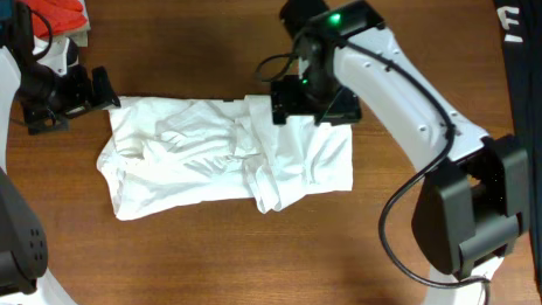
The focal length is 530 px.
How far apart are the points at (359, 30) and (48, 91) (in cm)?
41.5
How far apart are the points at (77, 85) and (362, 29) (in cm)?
40.9
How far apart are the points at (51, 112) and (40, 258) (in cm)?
29.3
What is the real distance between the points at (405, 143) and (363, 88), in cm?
7.7
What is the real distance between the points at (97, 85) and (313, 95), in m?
0.311
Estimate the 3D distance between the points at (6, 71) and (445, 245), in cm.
48.3
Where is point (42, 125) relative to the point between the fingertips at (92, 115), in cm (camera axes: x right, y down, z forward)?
-6.0, 1.6, -5.4
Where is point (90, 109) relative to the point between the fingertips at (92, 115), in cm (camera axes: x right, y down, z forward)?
2.3, -0.8, -9.4
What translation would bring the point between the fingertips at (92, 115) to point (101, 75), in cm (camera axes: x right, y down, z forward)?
3.2, -5.8, -7.2
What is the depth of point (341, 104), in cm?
76.0
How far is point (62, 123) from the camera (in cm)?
85.4
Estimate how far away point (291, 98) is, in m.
0.757
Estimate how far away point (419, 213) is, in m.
0.518
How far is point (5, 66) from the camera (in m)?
0.579
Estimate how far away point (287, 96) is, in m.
0.758
